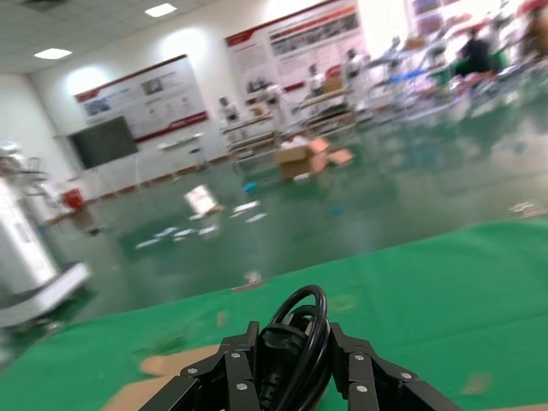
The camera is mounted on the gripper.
From the camera, how far is the point at (x=203, y=75)?
[1] 691 cm
[2] 344 cm
[1] 691 cm

If I drew a straight line from the point at (x=40, y=398) to the point at (x=128, y=134), how long would it be?
[1] 400 cm
[2] 209 cm
[3] 763 cm
[3] 763 cm

I'd like the distance from the camera to the point at (x=241, y=270).
[1] 130 cm
[2] 259 cm
[3] 92 cm
[4] 183 cm
[2] 259 cm

If I drew a straight line from the point at (x=376, y=324) to the point at (x=115, y=32), how long would it be?
[1] 775 cm
[2] 1586 cm
[1] 775 cm

How long would a straight line from the point at (x=241, y=270) to the point at (x=22, y=229) be?
[1] 110 cm
[2] 68 cm
[3] 179 cm
[3] 179 cm

What's the distance to the point at (x=22, y=229) from the camera position?
[1] 157 cm
[2] 266 cm
[2] 266 cm

